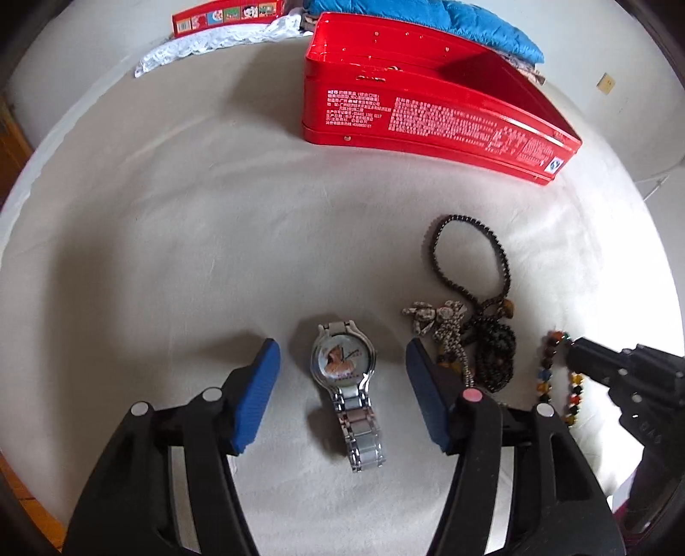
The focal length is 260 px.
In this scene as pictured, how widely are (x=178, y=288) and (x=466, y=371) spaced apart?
0.16m

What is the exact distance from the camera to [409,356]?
0.358 feet

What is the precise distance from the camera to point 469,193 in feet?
0.56

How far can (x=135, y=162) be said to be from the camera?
15.7 cm

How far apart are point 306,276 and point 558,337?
17.2 centimetres

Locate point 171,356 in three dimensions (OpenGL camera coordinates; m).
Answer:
(-0.090, -0.039, -0.111)

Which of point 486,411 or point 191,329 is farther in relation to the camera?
point 191,329

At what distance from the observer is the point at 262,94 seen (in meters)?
0.20

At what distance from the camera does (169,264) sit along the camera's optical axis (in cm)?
12.9

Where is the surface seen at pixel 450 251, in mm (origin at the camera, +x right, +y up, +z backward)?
(65, 18, -150)

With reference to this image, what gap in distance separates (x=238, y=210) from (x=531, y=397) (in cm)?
21.4

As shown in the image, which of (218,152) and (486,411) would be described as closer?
(486,411)

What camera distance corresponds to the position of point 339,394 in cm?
10.8

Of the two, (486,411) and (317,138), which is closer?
(486,411)

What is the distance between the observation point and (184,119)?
181mm

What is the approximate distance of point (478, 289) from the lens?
0.468 feet

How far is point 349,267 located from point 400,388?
2.68 inches
